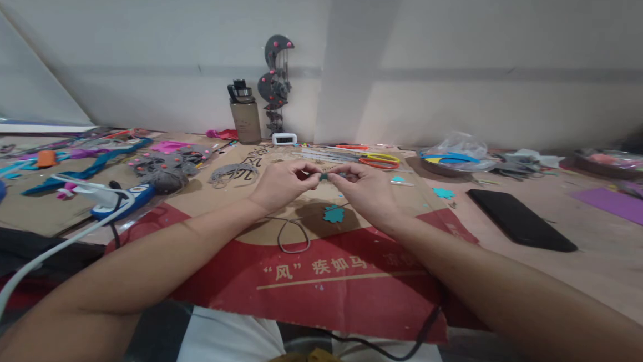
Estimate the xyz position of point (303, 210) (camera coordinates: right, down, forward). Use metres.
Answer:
(-0.038, 0.074, 0.331)

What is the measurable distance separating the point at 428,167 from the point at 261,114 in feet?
1.85

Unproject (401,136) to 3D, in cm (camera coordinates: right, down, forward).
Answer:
(26.6, -20.3, 66.0)

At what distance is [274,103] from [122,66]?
2.177 feet

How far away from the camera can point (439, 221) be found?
356 mm

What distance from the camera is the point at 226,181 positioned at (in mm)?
381

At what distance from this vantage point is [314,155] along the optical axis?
54.4 centimetres

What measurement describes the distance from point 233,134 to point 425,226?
0.65 metres

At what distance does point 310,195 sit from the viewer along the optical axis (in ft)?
1.24

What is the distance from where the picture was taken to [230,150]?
0.54 meters

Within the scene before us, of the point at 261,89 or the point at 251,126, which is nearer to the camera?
the point at 261,89

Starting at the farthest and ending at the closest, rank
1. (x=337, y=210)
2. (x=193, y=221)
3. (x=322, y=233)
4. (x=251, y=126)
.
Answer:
(x=251, y=126), (x=337, y=210), (x=322, y=233), (x=193, y=221)

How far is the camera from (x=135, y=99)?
566 millimetres

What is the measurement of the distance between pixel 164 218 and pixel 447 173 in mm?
677

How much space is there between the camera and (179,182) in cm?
32.1

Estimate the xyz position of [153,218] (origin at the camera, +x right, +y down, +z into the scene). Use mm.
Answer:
(-294, 88, 263)

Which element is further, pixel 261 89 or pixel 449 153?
pixel 449 153

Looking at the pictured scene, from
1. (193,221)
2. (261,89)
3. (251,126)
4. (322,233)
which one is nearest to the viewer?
(193,221)

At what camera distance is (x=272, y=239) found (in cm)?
26.4

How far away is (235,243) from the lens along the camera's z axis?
0.25 meters

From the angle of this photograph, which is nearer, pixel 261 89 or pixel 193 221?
pixel 193 221

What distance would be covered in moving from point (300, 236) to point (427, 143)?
0.66m

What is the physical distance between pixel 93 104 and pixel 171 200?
820mm
